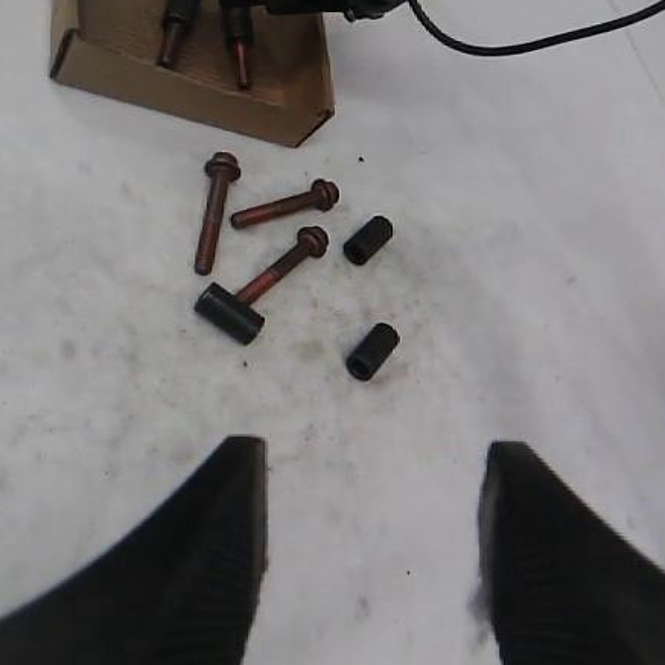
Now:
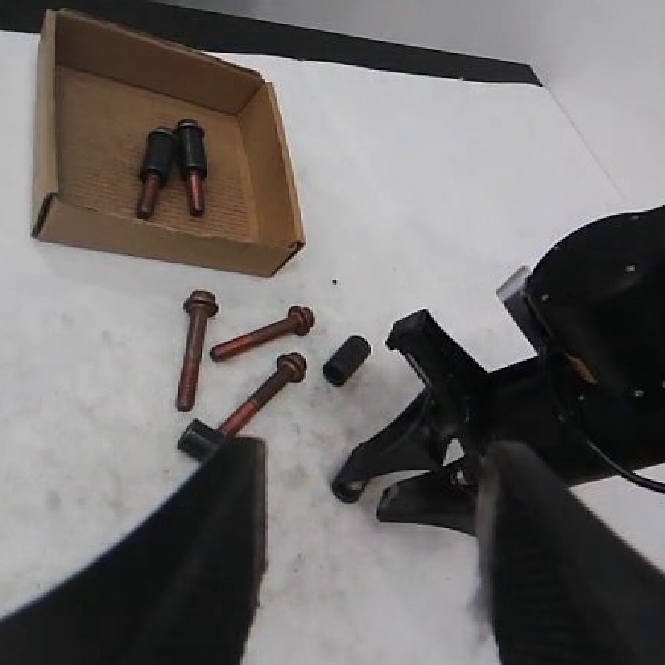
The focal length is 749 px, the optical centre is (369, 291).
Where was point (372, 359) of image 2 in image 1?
[394, 242]
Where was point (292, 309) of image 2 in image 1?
[317, 182]
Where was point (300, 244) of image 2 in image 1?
[329, 113]
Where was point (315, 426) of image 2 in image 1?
[333, 303]
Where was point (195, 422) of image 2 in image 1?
[213, 285]
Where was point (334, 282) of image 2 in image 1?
[360, 159]
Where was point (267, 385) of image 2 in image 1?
[286, 257]
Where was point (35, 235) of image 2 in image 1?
[53, 75]
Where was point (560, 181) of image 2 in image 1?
[601, 78]
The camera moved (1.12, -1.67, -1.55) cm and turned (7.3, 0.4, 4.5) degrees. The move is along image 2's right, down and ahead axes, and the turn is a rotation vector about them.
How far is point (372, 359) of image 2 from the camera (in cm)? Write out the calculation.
In image 1: (394, 242)
Lens distortion: small
Corrected for the turn = (394, 242) rotated by (-7.3, -0.4, -4.5) degrees = (389, 336)
Shift in y = 336 - 359 = -23 px
Pixels from centre = 336 - 291 = 45 px
Depth = (focal length * move down - pixels from centre * move ahead) / shift = (749 * (-1.67) - 45 * (-1.55)) / (-23) = (-1250.83 - (-69.75)) / (-23) = -1181.08 / (-23) = 51.4 cm
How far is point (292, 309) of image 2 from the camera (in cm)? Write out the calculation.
In image 1: (317, 182)
Lens distortion: small
Corrected for the turn = (317, 182) rotated by (-7.3, -0.4, -4.5) degrees = (308, 283)
Shift in y = 283 - 309 = -26 px
Pixels from centre = 283 - 291 = -8 px
Depth = (focal length * move down - pixels from centre * move ahead) / shift = (749 * (-1.67) - (-8) * (-1.55)) / (-26) = (-1250.83 - 12.4) / (-26) = -1263.23 / (-26) = 48.6 cm
